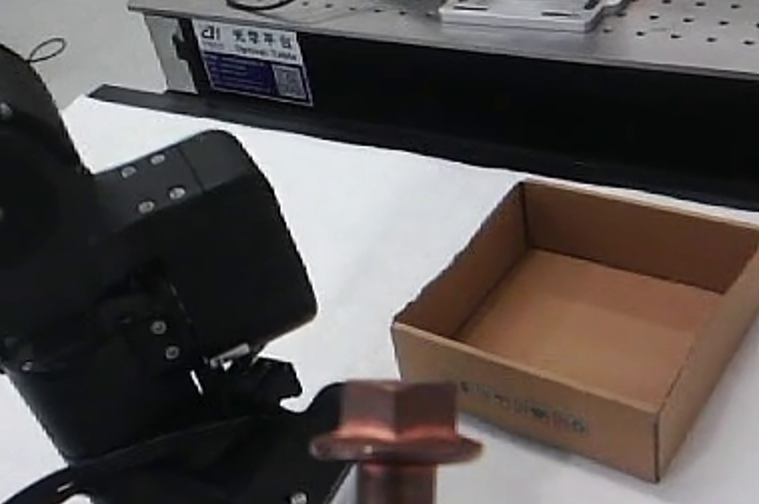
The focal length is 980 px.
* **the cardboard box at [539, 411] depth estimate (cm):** 48.3
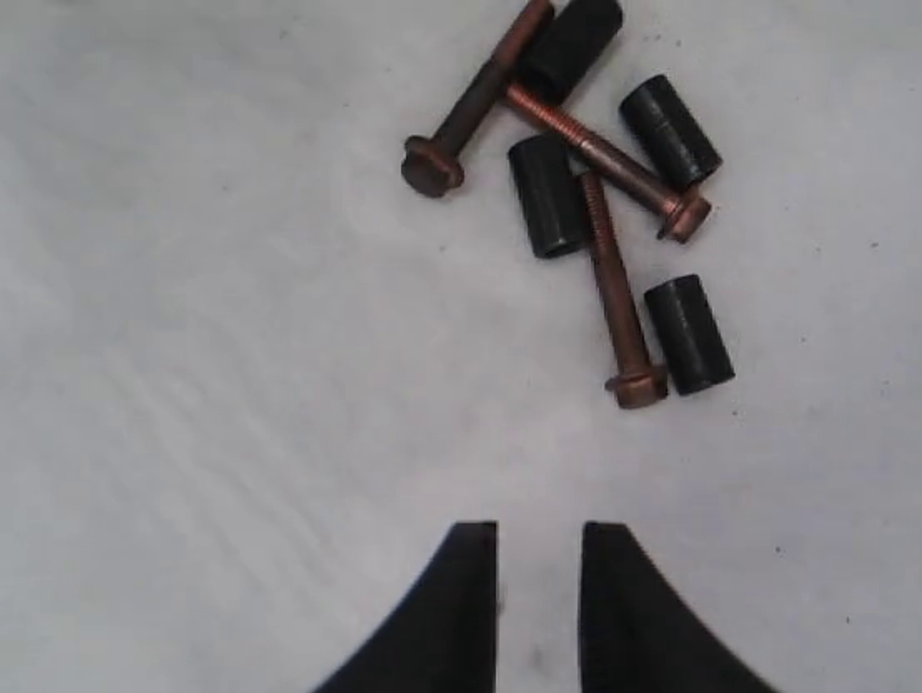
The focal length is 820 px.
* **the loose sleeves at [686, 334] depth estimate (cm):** 24.6
